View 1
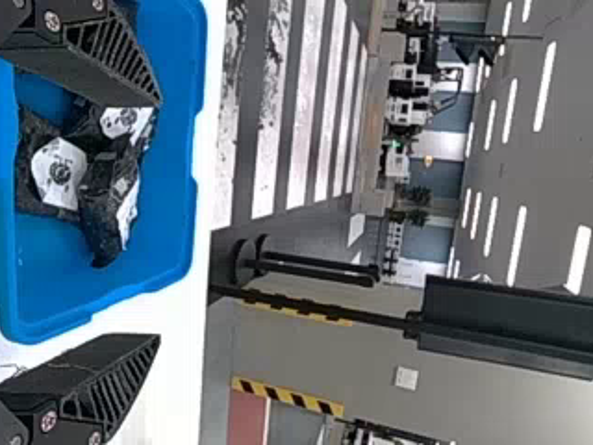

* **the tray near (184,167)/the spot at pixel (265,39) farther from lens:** spot at pixel (265,39)
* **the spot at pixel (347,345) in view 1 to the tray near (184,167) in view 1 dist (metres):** 2.3
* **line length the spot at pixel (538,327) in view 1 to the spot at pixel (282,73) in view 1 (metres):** 2.3
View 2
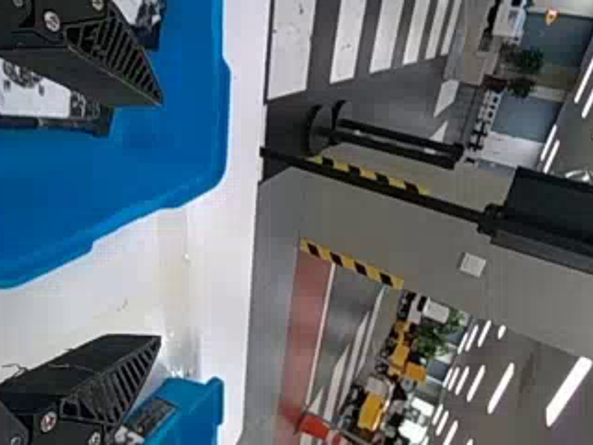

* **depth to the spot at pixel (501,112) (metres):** 11.6
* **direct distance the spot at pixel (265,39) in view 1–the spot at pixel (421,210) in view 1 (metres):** 9.8
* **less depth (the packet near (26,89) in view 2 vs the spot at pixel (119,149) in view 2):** packet near (26,89) in view 2
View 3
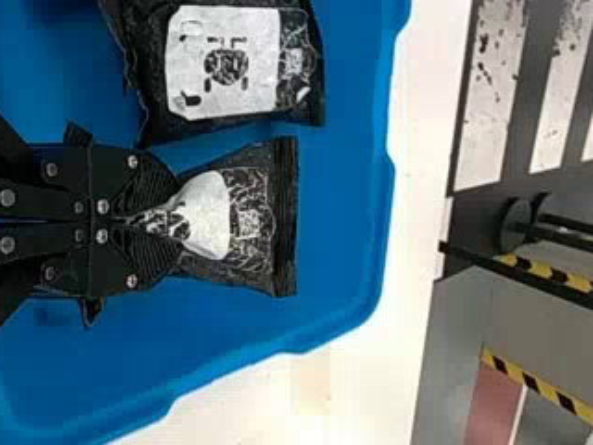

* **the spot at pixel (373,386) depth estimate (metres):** 0.5
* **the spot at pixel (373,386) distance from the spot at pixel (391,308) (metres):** 0.1
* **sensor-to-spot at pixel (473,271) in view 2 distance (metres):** 2.4
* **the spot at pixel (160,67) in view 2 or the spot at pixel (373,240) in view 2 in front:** spot at pixel (160,67) in view 2
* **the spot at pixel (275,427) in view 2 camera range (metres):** 4.1
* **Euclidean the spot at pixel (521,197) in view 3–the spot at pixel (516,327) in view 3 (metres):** 0.8
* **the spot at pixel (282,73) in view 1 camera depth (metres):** 3.0
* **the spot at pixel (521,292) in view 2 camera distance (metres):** 2.3
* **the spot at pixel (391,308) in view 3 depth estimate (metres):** 0.4
